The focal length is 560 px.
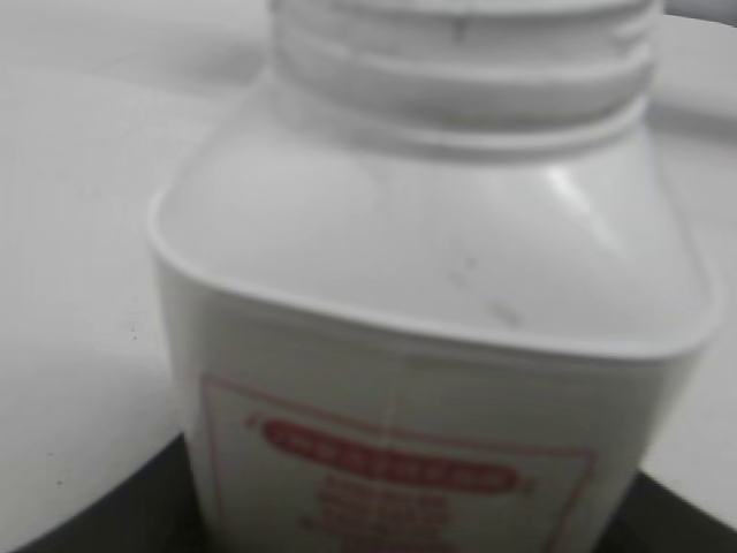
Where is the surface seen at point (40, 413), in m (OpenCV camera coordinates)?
(-0.090, 0.041, 0.155)

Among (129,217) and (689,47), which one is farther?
(689,47)

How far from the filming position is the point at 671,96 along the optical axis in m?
0.321

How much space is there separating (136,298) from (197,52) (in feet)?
0.586

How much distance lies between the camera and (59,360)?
0.167m

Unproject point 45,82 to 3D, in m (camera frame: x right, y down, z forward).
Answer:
(-0.152, -0.083, 0.266)

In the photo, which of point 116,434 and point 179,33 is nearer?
point 116,434

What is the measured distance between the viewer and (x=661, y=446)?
0.545ft

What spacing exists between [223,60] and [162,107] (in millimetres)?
59

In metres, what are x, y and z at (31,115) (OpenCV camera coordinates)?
(-0.147, -0.063, 0.246)

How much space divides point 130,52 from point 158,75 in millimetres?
27

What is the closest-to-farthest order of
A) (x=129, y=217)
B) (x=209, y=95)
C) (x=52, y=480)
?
(x=52, y=480) → (x=129, y=217) → (x=209, y=95)

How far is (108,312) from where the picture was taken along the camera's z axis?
0.181 metres

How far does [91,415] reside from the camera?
15.7 cm

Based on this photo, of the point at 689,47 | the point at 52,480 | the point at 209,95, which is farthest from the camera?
the point at 689,47

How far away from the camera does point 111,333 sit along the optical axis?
175mm

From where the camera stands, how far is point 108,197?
0.218m

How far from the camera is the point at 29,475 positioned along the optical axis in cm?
14.3

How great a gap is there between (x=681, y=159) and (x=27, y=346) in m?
0.284

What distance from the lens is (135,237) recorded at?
0.672 ft

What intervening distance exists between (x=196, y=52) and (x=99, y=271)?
0.548 ft

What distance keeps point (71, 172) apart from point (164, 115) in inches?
2.13
